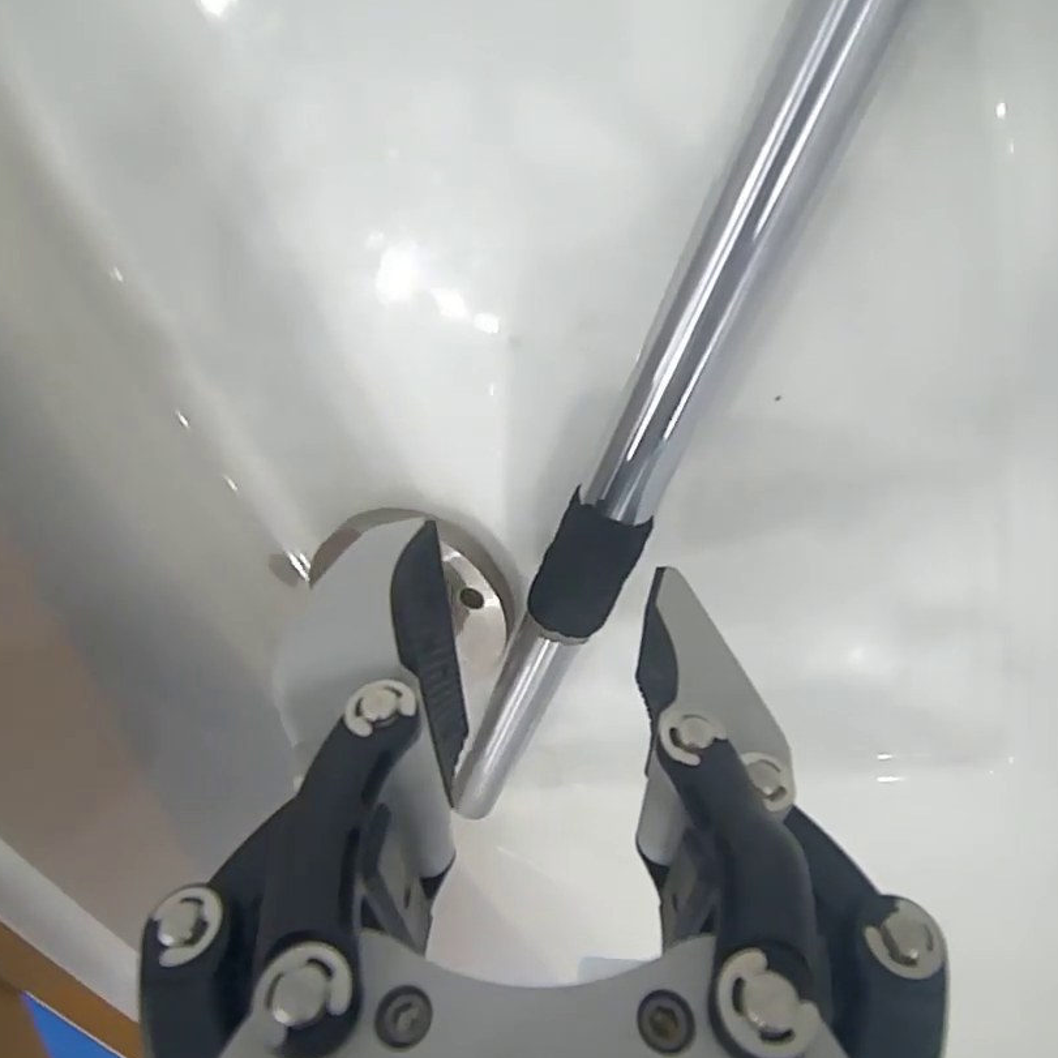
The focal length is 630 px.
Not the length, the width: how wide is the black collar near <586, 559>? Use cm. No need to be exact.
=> 2
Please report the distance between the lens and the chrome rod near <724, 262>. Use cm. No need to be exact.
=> 10
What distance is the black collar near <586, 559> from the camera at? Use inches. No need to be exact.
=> 5
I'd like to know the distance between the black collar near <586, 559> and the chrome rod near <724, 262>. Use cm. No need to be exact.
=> 6
